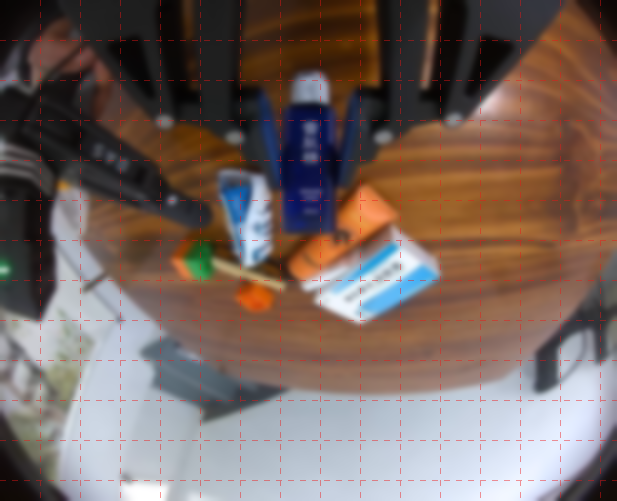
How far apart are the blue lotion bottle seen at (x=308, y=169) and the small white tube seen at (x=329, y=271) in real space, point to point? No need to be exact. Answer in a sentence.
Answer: As the crow flies, the blue lotion bottle seen at (x=308, y=169) to the small white tube seen at (x=329, y=271) is 11 cm.
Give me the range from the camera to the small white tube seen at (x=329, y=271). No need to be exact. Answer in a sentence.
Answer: Relative to the camera, the small white tube seen at (x=329, y=271) sits at a depth of 20 cm.
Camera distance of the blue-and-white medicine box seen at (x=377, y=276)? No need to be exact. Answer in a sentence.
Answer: From the viewpoint of this photo, the blue-and-white medicine box seen at (x=377, y=276) is 19 cm away.
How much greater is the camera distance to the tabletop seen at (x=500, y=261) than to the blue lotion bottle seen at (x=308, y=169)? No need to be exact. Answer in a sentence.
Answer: Measured from the camera, the tabletop seen at (x=500, y=261) sits behind the blue lotion bottle seen at (x=308, y=169) by 7 cm.
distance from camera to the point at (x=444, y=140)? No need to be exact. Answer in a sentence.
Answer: From where the picture was taken, the point at (x=444, y=140) is about 13 cm away.
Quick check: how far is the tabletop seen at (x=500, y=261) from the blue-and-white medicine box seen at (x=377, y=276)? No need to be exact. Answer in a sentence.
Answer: The distance of the tabletop seen at (x=500, y=261) from the blue-and-white medicine box seen at (x=377, y=276) is about 13 cm.
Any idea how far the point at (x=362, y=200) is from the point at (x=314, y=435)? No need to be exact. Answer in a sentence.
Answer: The segment joining the point at (x=362, y=200) and the point at (x=314, y=435) has a length of 185 cm.
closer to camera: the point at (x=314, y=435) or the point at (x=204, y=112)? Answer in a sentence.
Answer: Weighing the point at (x=314, y=435) against the point at (x=204, y=112) for camera distance, the nearer is the point at (x=204, y=112).
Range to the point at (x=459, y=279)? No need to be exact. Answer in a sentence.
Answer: Measured from the camera, the point at (x=459, y=279) is 21 cm away.
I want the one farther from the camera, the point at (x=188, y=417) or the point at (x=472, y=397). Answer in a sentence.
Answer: In this photo, of the point at (x=188, y=417) and the point at (x=472, y=397), the more distant one is the point at (x=188, y=417).
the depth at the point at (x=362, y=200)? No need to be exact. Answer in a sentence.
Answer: Measured from the camera, the point at (x=362, y=200) is 16 cm away.
